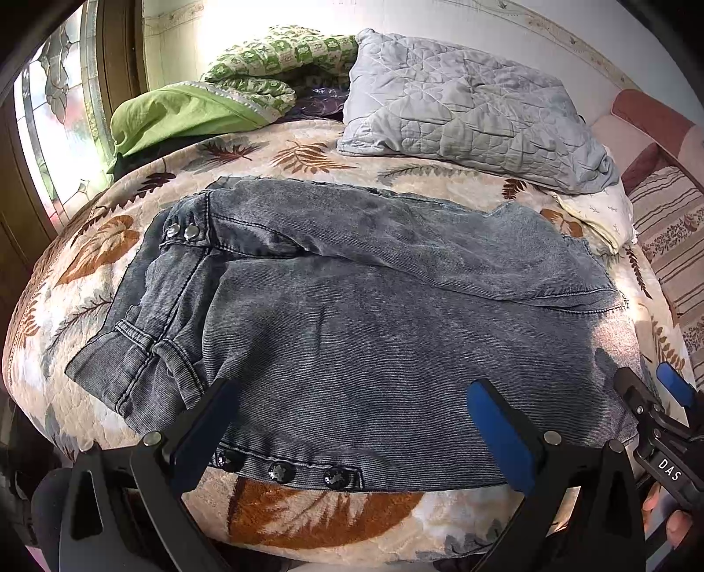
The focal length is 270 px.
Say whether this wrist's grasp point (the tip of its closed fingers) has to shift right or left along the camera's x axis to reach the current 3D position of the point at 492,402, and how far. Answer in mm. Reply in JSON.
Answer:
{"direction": "right", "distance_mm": 53}

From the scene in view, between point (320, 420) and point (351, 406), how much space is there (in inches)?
0.83

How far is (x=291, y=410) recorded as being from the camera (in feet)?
0.493

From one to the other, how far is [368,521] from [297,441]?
7.0 centimetres

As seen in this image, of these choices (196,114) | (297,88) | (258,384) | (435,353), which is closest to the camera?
(258,384)

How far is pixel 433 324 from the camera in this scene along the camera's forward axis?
203 millimetres

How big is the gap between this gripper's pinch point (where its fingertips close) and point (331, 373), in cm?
3.8

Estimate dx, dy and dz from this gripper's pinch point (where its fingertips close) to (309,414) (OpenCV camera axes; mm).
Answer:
(-24, 31, 20)

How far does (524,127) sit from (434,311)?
0.450m

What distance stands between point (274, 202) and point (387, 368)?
0.527 feet

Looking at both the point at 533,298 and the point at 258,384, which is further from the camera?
the point at 533,298

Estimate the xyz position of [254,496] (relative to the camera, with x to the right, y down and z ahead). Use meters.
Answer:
(-0.060, 0.120, 0.128)

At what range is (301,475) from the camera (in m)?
0.125

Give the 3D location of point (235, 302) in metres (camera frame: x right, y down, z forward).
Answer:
(-0.084, 0.000, 0.185)

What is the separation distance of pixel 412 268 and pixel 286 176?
25.5cm

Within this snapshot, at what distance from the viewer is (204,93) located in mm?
345

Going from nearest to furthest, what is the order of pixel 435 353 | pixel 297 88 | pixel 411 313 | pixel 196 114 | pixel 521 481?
pixel 521 481 < pixel 435 353 < pixel 411 313 < pixel 196 114 < pixel 297 88

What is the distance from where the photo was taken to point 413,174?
0.404 meters

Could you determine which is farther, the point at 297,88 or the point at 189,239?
the point at 297,88

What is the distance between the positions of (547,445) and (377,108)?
1.686 feet

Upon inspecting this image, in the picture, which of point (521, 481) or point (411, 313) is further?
point (411, 313)

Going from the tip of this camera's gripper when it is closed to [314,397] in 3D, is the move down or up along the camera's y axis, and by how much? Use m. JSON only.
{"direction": "down", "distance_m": 0.022}

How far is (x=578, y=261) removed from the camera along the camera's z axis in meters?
0.232

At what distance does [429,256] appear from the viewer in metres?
0.228

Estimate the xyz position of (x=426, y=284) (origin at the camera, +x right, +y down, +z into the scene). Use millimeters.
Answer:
(65, -16, 226)

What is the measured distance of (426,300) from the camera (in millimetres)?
217

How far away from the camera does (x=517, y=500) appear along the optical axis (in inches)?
5.02
